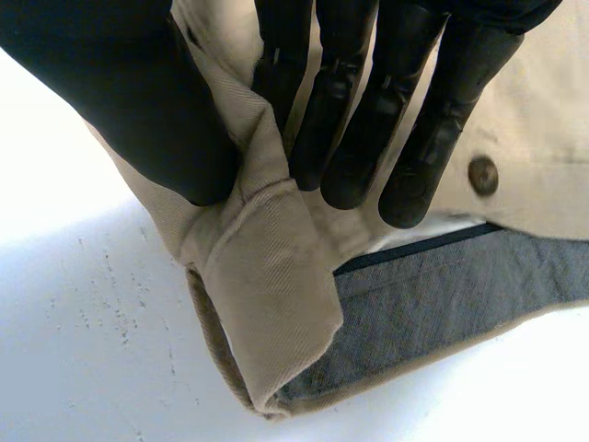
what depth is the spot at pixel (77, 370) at 0.130 m
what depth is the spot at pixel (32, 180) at 0.140 m
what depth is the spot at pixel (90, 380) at 0.130 m
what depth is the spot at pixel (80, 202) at 0.138 m
